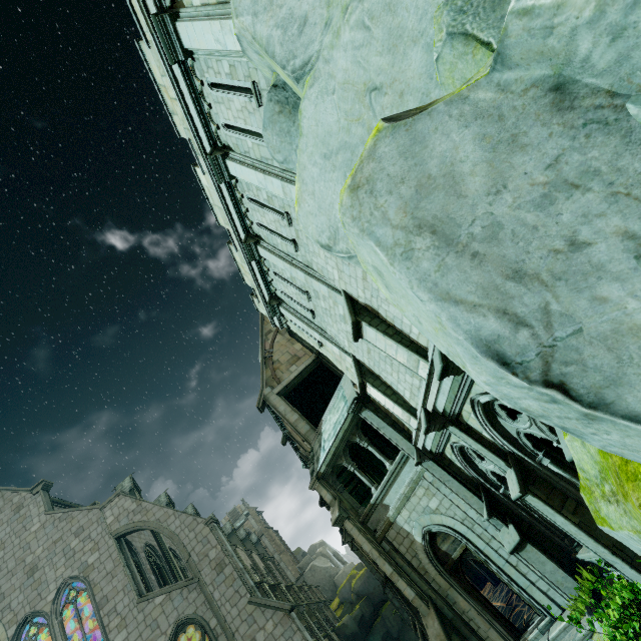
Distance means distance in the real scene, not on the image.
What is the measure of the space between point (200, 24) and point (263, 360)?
647 inches

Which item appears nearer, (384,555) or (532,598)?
(532,598)

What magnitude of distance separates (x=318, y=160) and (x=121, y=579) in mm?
24699

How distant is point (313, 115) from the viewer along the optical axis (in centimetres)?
400

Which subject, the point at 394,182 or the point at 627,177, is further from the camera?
the point at 394,182

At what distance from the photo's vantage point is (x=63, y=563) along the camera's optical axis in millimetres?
19234

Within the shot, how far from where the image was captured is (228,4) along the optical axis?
611cm

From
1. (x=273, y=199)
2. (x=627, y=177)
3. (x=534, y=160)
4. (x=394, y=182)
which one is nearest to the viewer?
(x=627, y=177)

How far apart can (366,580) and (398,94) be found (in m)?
56.1

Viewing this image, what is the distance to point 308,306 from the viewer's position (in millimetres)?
12820

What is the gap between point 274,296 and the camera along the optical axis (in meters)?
14.8

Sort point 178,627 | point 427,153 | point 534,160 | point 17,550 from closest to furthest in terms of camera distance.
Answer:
point 534,160, point 427,153, point 178,627, point 17,550

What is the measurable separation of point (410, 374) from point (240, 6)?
8534 millimetres

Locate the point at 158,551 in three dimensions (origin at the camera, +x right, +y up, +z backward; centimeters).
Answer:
(-1209, -1725, -2395)

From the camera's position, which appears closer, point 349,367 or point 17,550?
point 349,367

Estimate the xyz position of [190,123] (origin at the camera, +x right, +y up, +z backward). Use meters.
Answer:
(-3.95, 5.99, -9.76)

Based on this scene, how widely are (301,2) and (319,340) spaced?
1085 centimetres

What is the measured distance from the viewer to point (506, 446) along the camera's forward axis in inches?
323

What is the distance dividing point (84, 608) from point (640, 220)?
160 ft

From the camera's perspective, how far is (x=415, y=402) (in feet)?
33.6

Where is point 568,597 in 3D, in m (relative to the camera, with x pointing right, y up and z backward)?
(6.76, -7.55, -8.73)

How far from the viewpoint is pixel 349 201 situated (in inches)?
96.0

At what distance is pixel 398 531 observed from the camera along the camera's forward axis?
41.0 ft
